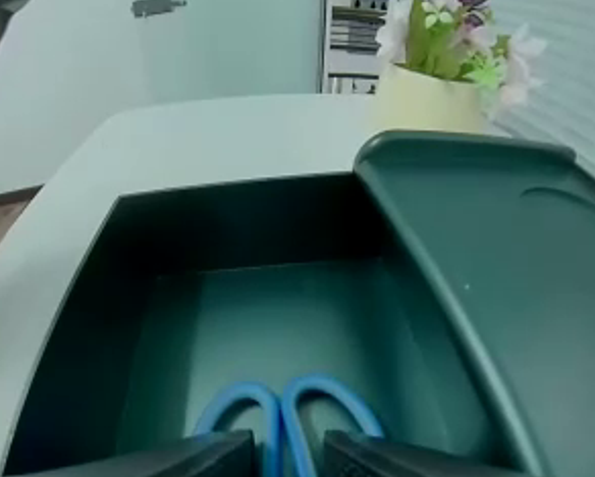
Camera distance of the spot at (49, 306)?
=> 16.0 cm
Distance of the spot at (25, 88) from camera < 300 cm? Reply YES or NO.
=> YES
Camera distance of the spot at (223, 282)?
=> 17.7 cm
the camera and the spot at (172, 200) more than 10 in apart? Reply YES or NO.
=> NO
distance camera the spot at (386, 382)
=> 13.4 cm
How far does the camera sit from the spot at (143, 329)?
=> 15.2 cm
